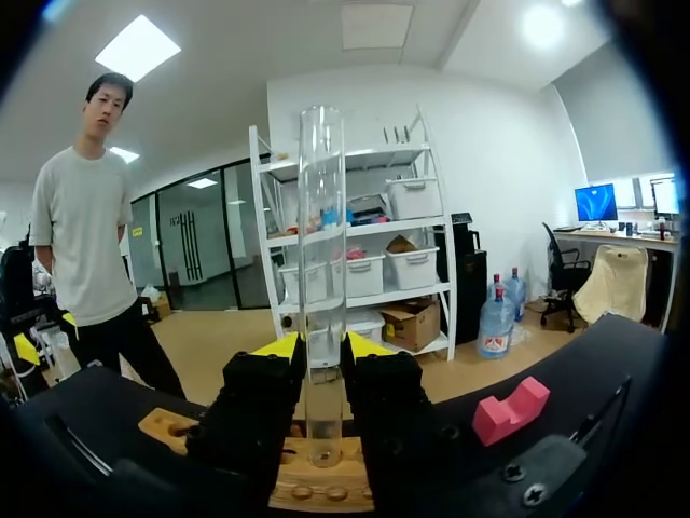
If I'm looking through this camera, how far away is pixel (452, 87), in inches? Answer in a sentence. The camera is separated from pixel (452, 87) by 59.4 inches.
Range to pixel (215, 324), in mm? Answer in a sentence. Pixel (215, 324) lies at roughly 2586 millimetres from the camera.
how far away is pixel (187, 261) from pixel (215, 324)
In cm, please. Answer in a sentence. A string stretched from pixel (215, 324) to pixel (187, 261) would measure 135.1 centimetres.
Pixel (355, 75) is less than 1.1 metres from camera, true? no
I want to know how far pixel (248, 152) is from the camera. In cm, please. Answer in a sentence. The distance between the lens and pixel (248, 152) is 287.2 centimetres.
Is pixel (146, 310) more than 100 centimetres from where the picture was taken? yes
